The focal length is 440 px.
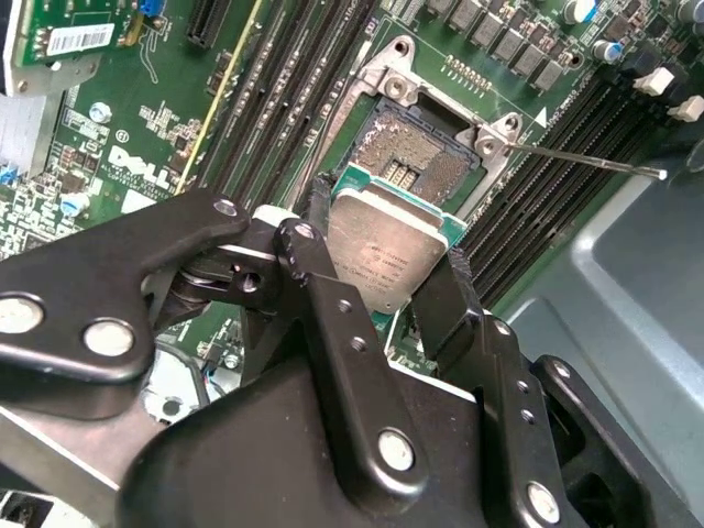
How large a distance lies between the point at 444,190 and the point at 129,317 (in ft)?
0.512

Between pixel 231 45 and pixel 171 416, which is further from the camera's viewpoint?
pixel 171 416

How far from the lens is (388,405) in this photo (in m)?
0.069

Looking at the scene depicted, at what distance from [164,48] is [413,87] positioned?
9.7cm

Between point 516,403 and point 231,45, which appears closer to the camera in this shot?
point 516,403

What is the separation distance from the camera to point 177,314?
99 mm

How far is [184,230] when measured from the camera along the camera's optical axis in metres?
0.090

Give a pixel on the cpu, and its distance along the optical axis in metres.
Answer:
(387, 245), 0.144 metres

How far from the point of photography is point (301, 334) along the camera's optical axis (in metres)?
0.090

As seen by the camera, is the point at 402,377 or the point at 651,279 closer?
the point at 402,377

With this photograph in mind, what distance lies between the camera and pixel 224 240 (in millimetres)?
100

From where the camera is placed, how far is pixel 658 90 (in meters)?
0.159

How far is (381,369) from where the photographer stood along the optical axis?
0.076 m

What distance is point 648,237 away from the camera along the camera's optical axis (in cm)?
18.1

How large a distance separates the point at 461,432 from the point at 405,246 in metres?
0.073

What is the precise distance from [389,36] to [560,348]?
0.488 feet

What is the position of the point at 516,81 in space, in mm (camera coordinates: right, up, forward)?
(67, 73, 175)

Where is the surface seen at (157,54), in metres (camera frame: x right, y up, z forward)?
(-0.074, 0.080, 0.166)
